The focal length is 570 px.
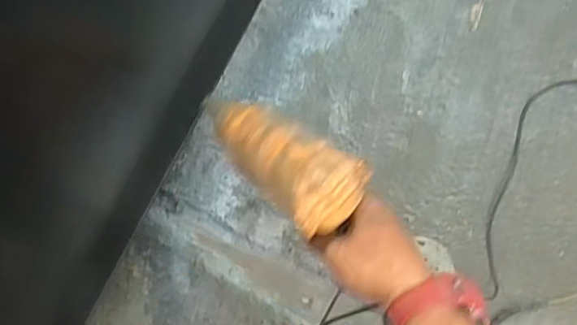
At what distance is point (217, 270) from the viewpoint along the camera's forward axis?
116.9 centimetres

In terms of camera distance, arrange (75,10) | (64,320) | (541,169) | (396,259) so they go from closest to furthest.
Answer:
(396,259) → (75,10) → (64,320) → (541,169)

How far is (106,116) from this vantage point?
0.647 meters

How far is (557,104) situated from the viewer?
3.531 ft

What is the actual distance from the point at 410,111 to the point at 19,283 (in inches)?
29.29

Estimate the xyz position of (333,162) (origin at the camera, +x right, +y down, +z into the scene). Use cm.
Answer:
(3.6, 0.0, 45.4)

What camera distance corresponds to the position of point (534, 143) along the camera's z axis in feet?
3.540

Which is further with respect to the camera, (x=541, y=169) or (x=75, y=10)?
(x=541, y=169)

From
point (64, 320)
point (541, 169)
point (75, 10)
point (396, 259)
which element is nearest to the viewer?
point (396, 259)

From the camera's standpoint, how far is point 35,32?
575mm

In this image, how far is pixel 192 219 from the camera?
3.817 ft

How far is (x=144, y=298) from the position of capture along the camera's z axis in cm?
118.1

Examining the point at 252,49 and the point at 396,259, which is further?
the point at 252,49

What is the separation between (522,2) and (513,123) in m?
0.224

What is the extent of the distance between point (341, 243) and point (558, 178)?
0.756 metres

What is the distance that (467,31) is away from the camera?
1.071m

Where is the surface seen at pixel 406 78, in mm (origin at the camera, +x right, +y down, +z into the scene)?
(226, -161, 1098)

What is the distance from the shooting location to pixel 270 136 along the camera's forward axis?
19.61 inches

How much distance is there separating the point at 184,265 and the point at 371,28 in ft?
1.971

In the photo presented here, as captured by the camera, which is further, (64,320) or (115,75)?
(64,320)

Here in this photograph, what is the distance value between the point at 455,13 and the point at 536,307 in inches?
22.68

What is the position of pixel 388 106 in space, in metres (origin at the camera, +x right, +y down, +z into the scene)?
(0.192, -0.109, 1.106)

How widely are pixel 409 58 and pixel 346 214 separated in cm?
68.9
